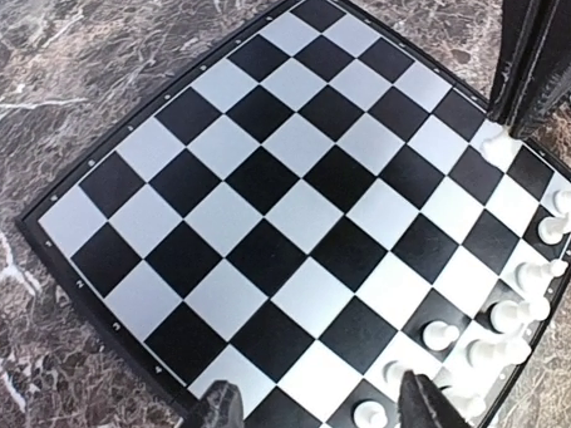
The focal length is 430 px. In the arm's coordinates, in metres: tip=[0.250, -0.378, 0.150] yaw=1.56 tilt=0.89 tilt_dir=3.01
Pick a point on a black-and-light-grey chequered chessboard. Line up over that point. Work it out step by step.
Black-and-light-grey chequered chessboard: pixel (267, 232)
Spot straight below the gripper: (286, 382)
Offset right in the picture ≈ -0.010 m
Offset up in the picture ≈ 0.080 m
Picture right, in the arm's axes = (cos(yaw), sin(yaw)) = (cos(1.56), sin(1.56)) = (0.011, 1.000)
Picture up, in the arm's axes = (-sin(yaw), cos(yaw)) = (-1.000, 0.011)
Move = offset right × picture right + offset up × picture up = -0.010 × (0.011, 1.000) + 0.080 × (-1.000, 0.011) = (-0.080, -0.009) m
Target = tip + move = (0.250, -0.378) + (-0.080, -0.009) = (0.170, -0.387) m
Length of the move = √((-0.080)² + (-0.009)²) = 0.081 m
Lined up before the move (within 0.02 m)? 0.081 ≥ 0.02, so no
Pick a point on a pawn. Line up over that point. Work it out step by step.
Pawn: pixel (441, 335)
Spot straight below the gripper: (286, 382)
Offset right in the picture ≈ 0.083 m
Offset up in the picture ≈ 0.021 m
Picture right, in the arm's axes = (cos(yaw), sin(yaw)) = (cos(1.56), sin(1.56)) = (0.011, 1.000)
Picture up, in the arm's axes = (-sin(yaw), cos(yaw)) = (-1.000, 0.011)
Move = offset right × picture right + offset up × picture up = 0.083 × (0.011, 1.000) + 0.021 × (-1.000, 0.011) = (-0.020, 0.083) m
Target = tip + move = (0.250, -0.378) + (-0.020, 0.083) = (0.230, -0.295) m
Length of the move = √((-0.020)² + 0.083²) = 0.085 m
Lined up before the move (within 0.02 m)? 0.085 ≥ 0.02, so no
